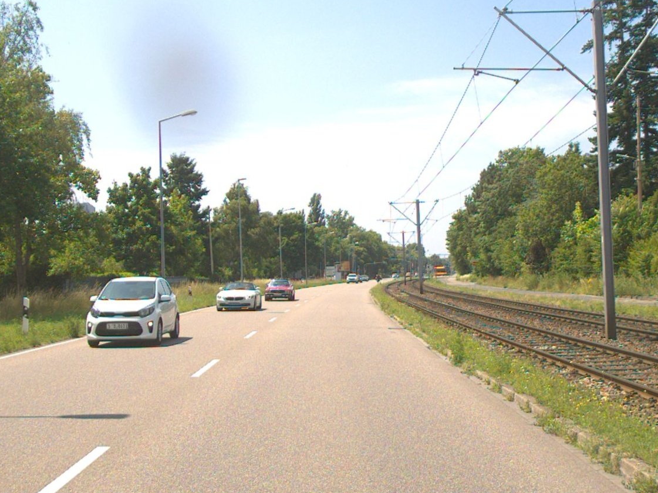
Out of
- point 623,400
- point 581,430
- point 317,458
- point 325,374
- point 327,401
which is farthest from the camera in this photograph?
point 325,374

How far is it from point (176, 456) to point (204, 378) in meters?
5.94

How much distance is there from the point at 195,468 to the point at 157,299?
48.8 ft

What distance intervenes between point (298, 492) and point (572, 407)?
425 cm

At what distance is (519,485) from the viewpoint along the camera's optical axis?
671cm

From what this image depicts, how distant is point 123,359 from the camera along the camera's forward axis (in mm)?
17037

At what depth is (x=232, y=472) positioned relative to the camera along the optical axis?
7260 millimetres

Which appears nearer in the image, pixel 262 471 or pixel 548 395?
pixel 262 471

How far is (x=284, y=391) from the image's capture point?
12.2 metres

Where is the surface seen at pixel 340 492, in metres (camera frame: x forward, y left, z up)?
(6.52, -0.08, -1.63)

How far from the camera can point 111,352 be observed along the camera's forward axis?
1861 centimetres

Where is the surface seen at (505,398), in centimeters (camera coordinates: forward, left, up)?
(1146, -216, -177)

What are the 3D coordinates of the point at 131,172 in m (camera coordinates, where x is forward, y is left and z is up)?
(76.73, 15.86, 5.69)

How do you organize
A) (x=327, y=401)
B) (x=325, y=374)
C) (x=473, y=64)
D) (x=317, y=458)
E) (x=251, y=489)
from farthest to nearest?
(x=473, y=64)
(x=325, y=374)
(x=327, y=401)
(x=317, y=458)
(x=251, y=489)

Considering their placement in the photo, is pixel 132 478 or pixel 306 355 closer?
pixel 132 478

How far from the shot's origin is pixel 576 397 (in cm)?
1096

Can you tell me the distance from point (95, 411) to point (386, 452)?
3.95m

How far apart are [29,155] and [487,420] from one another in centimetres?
2720

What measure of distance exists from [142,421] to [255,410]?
4.38ft

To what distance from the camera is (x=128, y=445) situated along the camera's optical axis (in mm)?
8407

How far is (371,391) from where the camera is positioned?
12.3 m

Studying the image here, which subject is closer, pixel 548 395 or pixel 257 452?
pixel 257 452

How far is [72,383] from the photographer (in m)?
13.4
